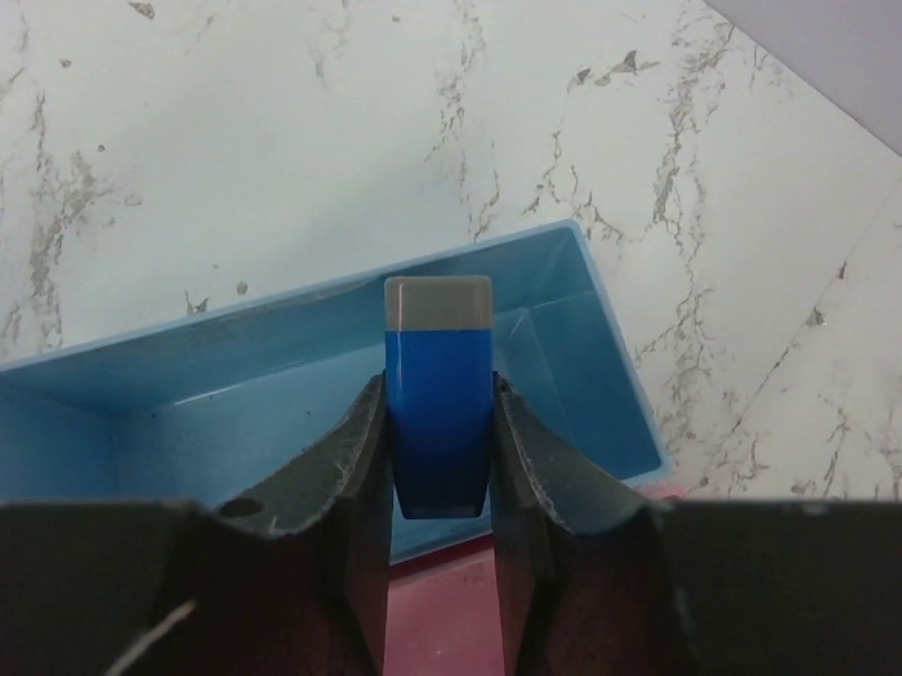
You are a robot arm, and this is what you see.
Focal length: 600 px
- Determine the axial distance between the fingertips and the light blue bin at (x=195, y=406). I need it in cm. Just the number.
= 3.4
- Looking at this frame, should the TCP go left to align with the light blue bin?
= yes
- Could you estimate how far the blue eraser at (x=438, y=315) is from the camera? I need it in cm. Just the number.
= 12.2
